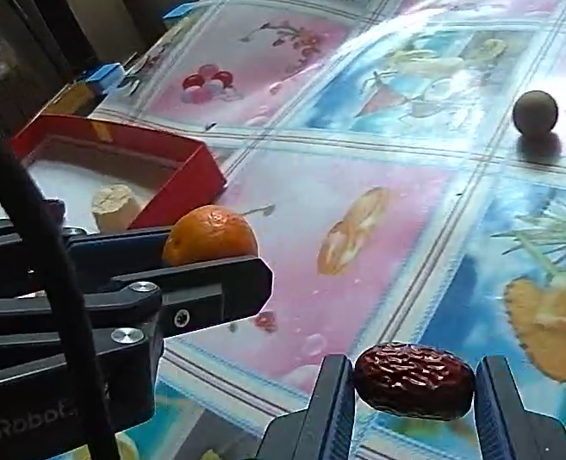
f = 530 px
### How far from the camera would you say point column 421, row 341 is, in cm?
18.4 centimetres

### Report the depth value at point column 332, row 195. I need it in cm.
26.3 centimetres

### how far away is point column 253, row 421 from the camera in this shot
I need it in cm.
19.0 centimetres

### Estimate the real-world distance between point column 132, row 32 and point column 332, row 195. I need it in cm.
200.7 centimetres

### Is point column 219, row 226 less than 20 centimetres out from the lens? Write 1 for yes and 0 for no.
1

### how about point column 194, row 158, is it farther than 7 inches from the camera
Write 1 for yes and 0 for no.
1

